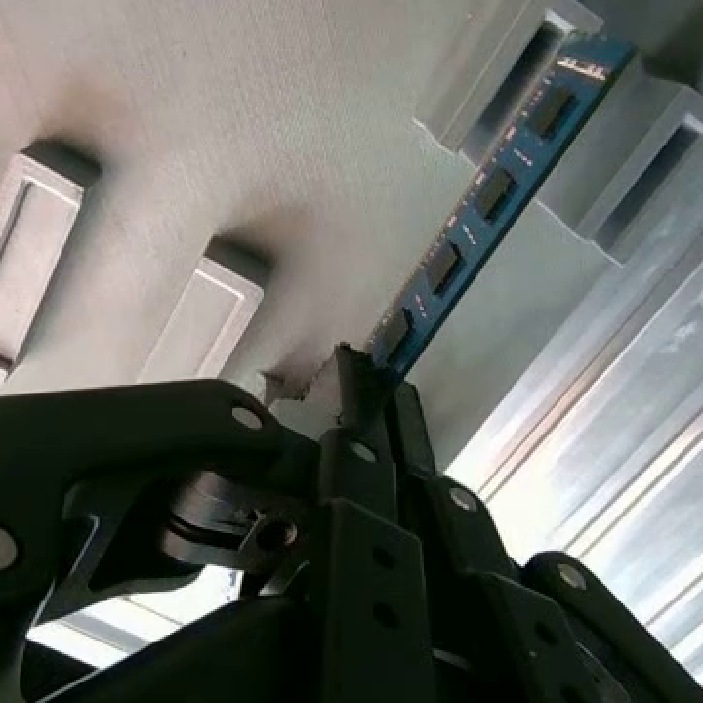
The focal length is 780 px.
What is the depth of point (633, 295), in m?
0.205
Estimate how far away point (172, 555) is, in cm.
11.4
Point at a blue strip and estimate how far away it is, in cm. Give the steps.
Location: (586, 67)
Opposite edges: (378, 365), (607, 37)
Size in pixels = sqrt((607 - 378)**2 + (365 - 37)**2) = 400 px
Real size ~ 7.2 cm
Depth = focal length * real size / size in pixels = 780 * 7.2 / 400 = 14.0 cm
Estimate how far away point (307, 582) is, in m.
0.093
